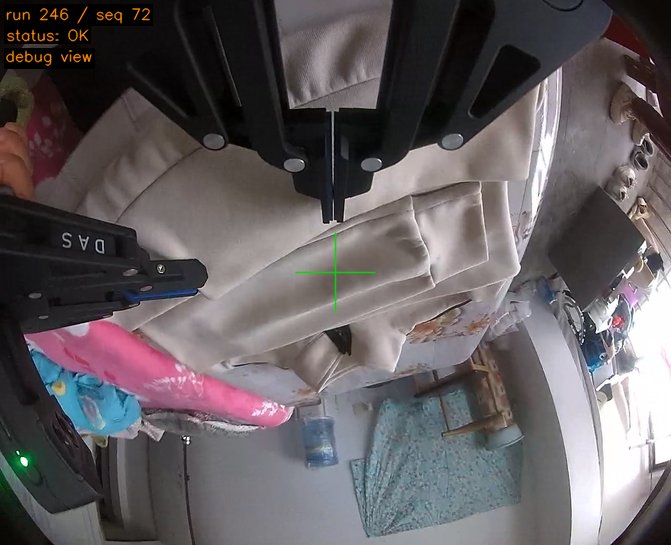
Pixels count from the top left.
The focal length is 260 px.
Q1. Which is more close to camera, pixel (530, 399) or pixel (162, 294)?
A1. pixel (162, 294)

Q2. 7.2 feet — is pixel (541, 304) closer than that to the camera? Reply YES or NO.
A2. YES

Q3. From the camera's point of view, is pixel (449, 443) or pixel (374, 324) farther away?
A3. pixel (449, 443)

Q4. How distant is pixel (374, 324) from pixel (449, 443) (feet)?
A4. 6.0 feet

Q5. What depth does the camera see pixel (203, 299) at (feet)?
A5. 0.8 feet

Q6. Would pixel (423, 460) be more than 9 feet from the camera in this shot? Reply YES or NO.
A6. NO

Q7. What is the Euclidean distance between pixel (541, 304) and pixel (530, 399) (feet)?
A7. 2.1 feet

